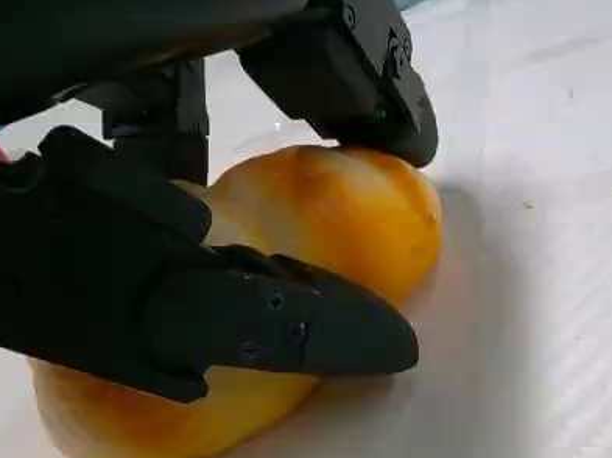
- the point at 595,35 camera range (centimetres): 22.4
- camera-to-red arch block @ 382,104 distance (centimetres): Red arch block not found.
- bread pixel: 343,211
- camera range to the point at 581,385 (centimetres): 11.2
